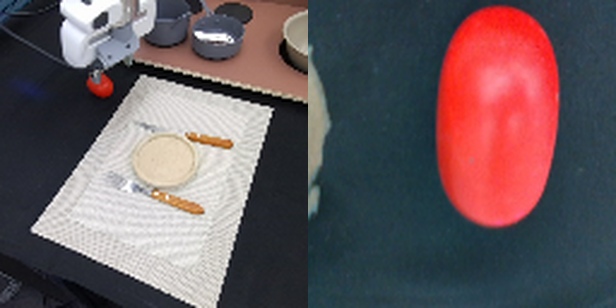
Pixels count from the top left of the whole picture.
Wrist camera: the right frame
excess range of point (431, 116) relative to the tomato at (497, 114): 1.4 inches
shallower of point (340, 282) and point (325, 73): point (325, 73)
distance between the tomato at (497, 114) and point (607, 179): 3.5 inches
point (576, 160) camera distance: 6.0 inches
point (607, 179) depth from viewpoint: 6.2 inches
point (458, 227) observed depth: 6.5 inches
camera-to-point (419, 234) distance: 6.6 inches
